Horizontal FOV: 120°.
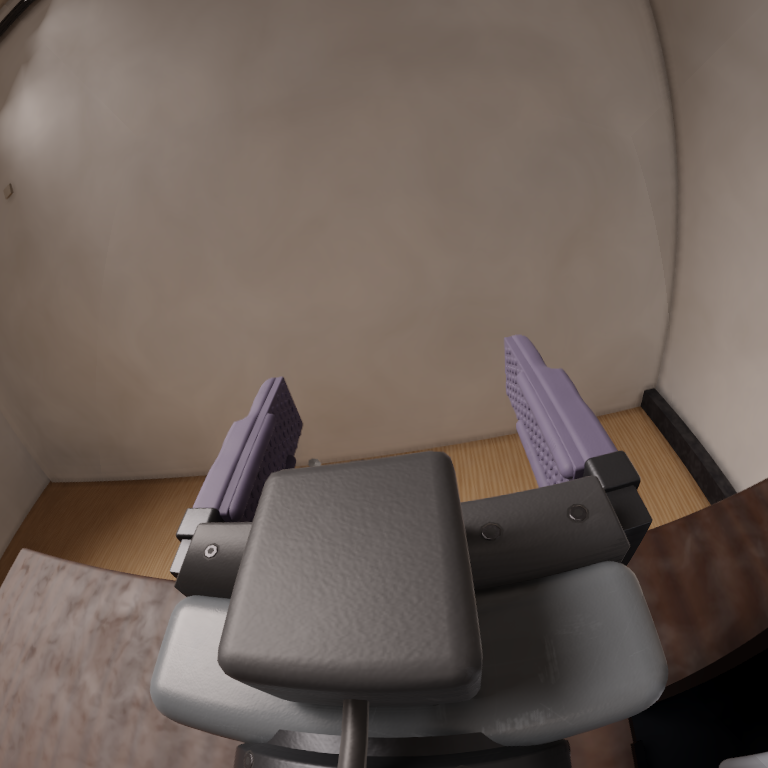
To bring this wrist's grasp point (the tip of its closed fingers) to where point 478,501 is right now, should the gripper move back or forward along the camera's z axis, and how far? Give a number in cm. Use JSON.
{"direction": "back", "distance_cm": 8.8}

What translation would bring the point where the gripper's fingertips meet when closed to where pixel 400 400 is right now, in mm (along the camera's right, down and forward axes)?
(56, 62, 1210)

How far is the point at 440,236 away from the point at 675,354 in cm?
105.4

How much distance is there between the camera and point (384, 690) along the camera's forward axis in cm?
2.9

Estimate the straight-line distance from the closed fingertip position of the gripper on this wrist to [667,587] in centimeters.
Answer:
31.7

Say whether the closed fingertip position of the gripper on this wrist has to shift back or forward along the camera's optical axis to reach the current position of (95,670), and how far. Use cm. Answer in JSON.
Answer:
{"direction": "forward", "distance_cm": 7.3}

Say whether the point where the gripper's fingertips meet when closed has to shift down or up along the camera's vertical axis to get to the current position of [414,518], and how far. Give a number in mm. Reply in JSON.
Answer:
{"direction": "down", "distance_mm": 18}

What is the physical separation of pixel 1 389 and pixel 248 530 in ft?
8.83

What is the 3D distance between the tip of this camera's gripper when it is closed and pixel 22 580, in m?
0.72

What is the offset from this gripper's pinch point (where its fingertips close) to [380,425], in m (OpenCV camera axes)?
(-0.019, 0.164, 1.278)

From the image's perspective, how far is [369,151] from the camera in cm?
89.6

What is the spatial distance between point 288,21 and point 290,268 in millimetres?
802

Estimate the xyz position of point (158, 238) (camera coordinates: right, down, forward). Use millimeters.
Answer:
(-767, -495, 1014)

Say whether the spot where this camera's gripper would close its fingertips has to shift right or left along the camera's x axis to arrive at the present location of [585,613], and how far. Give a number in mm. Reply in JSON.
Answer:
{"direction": "right", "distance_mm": 27}

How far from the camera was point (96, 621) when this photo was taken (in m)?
0.29

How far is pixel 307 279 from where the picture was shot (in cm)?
111.4

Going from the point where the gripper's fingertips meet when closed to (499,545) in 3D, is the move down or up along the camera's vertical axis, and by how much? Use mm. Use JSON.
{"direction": "down", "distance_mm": 30}

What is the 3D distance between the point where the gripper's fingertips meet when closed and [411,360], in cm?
112.2

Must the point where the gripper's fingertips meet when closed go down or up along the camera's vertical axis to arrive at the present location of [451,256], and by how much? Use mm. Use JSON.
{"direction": "up", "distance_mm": 392}

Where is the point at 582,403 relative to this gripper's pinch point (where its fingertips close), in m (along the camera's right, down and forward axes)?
(0.055, 0.006, -0.058)
